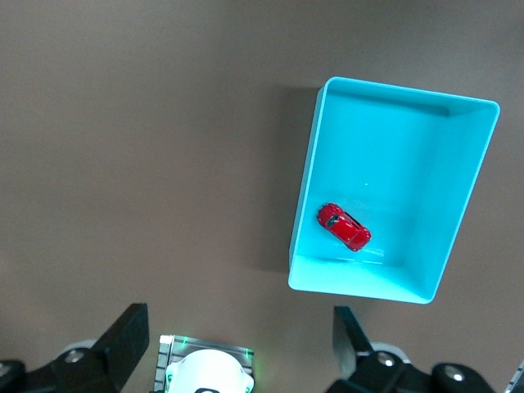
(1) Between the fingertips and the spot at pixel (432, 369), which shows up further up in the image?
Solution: The fingertips
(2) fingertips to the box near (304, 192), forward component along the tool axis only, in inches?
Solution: 9.7
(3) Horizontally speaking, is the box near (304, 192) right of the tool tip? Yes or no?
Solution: Yes
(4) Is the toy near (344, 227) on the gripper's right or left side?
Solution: right
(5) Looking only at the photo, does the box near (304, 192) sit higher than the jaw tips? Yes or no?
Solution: Yes
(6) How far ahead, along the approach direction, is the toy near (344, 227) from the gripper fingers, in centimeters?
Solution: 28.4
